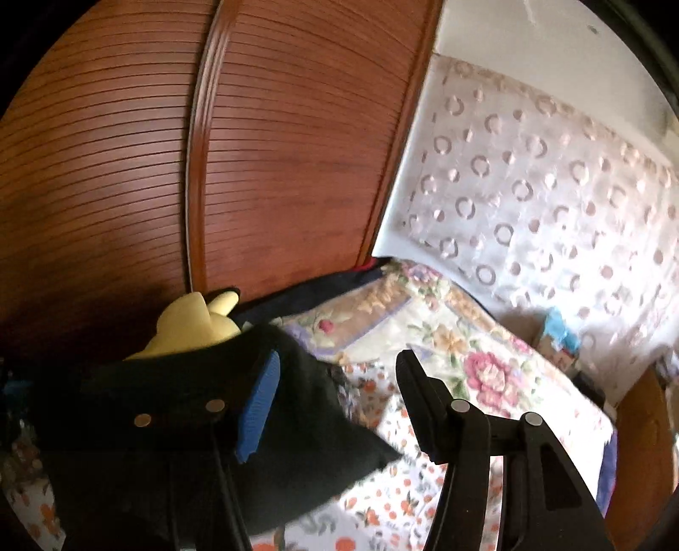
### Give the depth of point x=522, y=183 relative to the camera.
About 110.8 centimetres

### Work out how far point x=338, y=133 is from the camera's viewpoint.
About 67.6 centimetres

### Say the depth of point x=303, y=274.
About 92.7 centimetres

